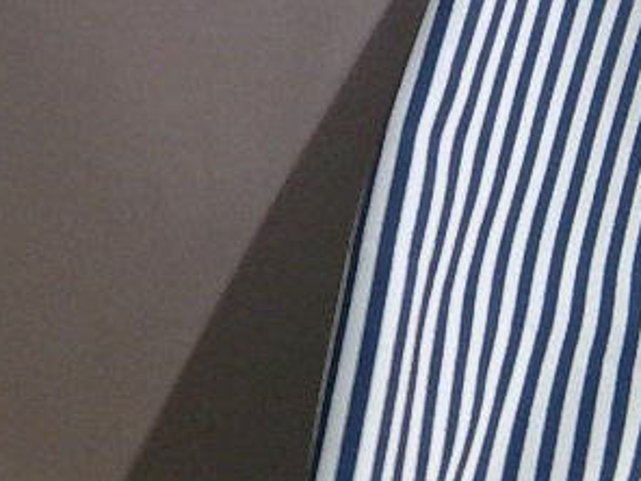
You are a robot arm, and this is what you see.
Need depth of the surface at column 230, row 141 from the camera. Give it in centimeters. Just the number. Answer: 24.2
Estimate how far the surface at column 230, row 141 lies from the surface at column 561, row 447 in the physical scene. Give it in centimeters. Just the number. Answer: 10.8
What's the distance to the surface at column 585, row 118 from the camera position in centimeters? Just the number. Answer: 26.1
If you measured straight from the surface at column 585, row 118 to the surface at column 334, row 1 with a ruler, what would you get in centimeters? Just the number. Answer: 7.0
